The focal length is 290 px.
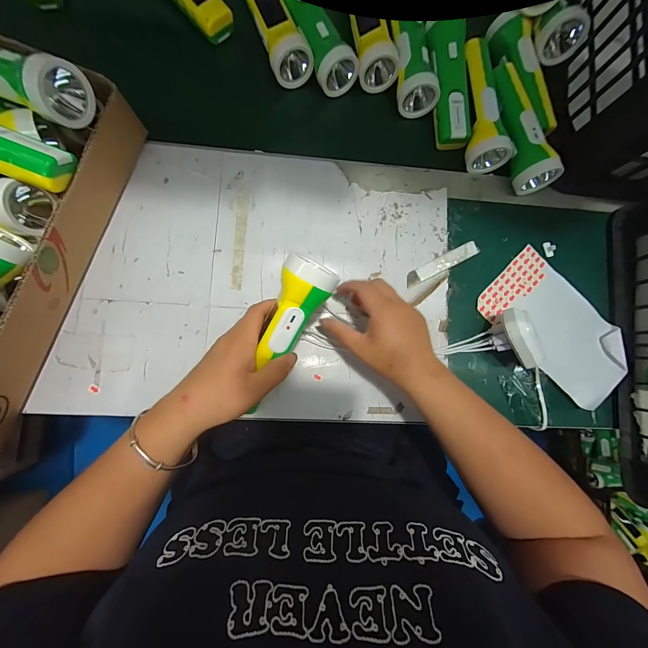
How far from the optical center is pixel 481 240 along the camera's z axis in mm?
390

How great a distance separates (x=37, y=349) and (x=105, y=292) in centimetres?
8.7

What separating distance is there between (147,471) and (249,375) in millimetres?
111

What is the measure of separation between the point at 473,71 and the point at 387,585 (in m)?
0.557

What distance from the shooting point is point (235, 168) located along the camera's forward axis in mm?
371

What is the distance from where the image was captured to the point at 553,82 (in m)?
0.390

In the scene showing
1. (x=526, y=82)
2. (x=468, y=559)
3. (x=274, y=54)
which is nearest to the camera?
(x=468, y=559)

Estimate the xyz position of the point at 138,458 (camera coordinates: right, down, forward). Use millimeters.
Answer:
(-151, 110, 238)

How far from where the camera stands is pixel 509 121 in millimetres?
382

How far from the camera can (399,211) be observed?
0.387m

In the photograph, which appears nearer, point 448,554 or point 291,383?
point 448,554

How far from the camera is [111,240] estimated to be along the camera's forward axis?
0.347m

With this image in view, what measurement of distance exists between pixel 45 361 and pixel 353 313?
13.93 inches

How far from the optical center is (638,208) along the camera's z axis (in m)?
0.395

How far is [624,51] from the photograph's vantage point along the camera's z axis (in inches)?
12.85

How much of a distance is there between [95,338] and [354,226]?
1.099 ft

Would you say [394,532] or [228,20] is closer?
[394,532]

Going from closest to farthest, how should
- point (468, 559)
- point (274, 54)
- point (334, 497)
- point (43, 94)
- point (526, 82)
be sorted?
1. point (468, 559)
2. point (334, 497)
3. point (43, 94)
4. point (274, 54)
5. point (526, 82)

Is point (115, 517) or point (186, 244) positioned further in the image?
point (186, 244)

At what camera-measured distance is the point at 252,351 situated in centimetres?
26.5

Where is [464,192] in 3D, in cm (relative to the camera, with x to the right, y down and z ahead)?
(19.2, -17.9, 40.0)

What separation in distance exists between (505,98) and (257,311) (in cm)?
42.5

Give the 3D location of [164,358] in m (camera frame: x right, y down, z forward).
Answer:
(-0.186, 0.040, 0.342)
